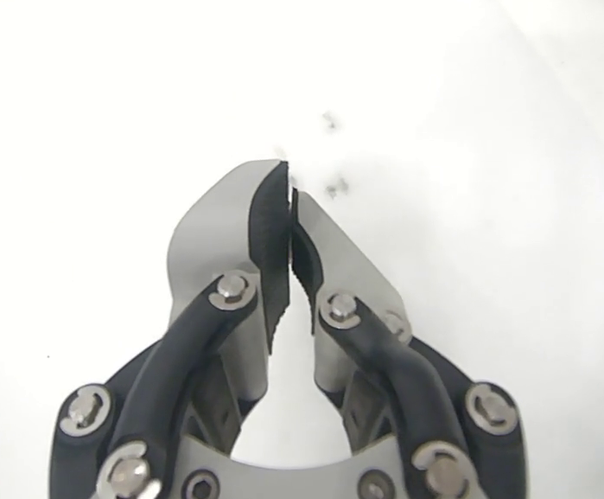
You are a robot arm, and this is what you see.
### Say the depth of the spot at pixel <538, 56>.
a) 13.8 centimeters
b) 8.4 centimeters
a

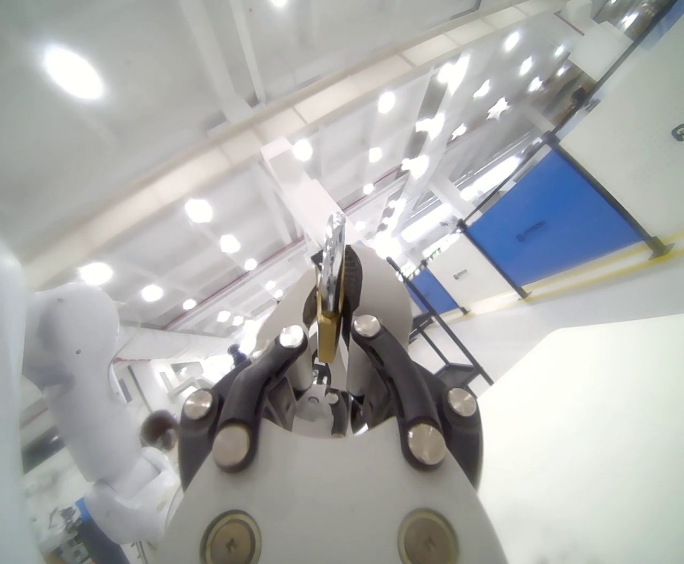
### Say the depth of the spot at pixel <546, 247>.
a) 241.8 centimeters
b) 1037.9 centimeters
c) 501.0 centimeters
a

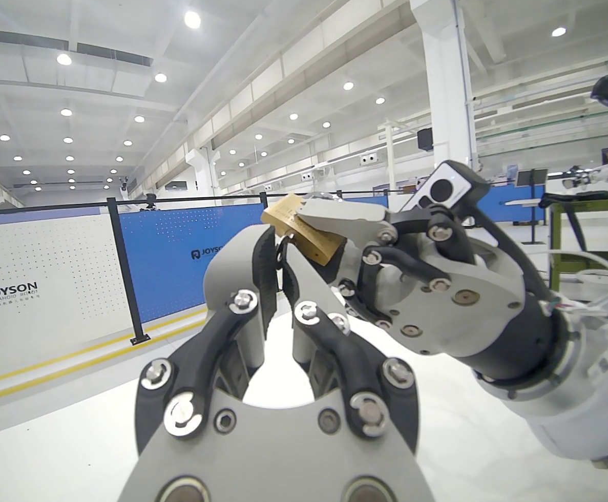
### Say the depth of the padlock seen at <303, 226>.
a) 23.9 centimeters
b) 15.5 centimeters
b

